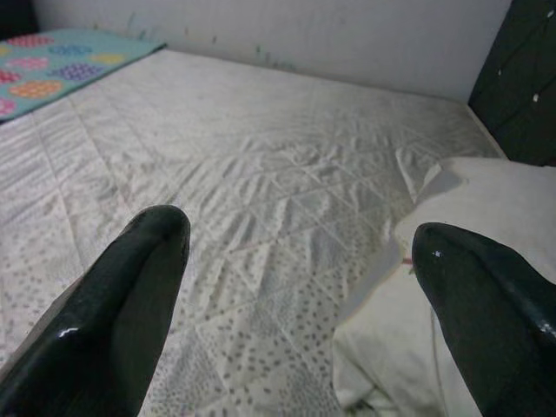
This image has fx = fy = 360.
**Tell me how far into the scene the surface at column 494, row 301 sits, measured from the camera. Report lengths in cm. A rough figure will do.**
The camera is 7cm from the surface at column 494, row 301.

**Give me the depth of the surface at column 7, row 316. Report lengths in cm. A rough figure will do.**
Somewhere near 43cm.

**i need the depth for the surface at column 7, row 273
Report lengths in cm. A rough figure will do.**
I'd estimate 48cm.

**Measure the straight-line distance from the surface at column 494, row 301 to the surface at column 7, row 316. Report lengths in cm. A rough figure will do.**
The distance is about 54cm.

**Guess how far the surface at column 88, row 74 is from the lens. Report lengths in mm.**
1083mm.

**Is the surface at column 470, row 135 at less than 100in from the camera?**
Yes

